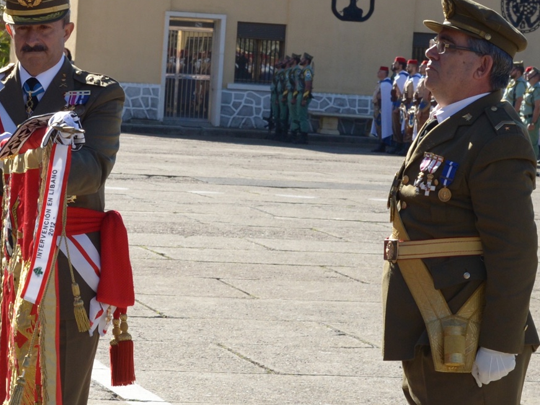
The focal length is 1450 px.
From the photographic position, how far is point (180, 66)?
124 ft

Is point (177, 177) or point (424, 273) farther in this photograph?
point (177, 177)

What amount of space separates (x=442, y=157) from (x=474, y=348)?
0.59 metres

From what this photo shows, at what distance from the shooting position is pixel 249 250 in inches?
573

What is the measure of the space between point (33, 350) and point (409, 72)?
30.2 m

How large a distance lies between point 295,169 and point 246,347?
17200 mm

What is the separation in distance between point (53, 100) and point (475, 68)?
1.53 meters

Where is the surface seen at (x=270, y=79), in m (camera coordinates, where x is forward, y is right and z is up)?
(38.38, 0.00, 3.21)

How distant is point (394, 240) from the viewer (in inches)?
181

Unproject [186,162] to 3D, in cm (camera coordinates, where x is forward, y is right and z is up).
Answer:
(2681, -154, 74)

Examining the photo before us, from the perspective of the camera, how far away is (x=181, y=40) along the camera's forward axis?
124 ft

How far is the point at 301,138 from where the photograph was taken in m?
36.8

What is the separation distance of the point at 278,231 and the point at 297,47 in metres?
22.1

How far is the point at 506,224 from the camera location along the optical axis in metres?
4.34

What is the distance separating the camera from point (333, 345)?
9932 mm

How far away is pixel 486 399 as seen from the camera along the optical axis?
174 inches

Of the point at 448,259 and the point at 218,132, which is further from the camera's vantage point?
the point at 218,132

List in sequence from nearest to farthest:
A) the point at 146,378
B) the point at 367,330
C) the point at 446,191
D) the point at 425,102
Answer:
the point at 446,191
the point at 146,378
the point at 367,330
the point at 425,102

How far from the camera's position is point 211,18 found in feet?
123

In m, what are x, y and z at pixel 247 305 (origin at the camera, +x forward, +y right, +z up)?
(11.33, -0.17, -0.80)

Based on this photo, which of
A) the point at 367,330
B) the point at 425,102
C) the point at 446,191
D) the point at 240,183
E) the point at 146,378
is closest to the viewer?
the point at 446,191

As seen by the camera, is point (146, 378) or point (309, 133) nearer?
point (146, 378)

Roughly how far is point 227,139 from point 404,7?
603 cm
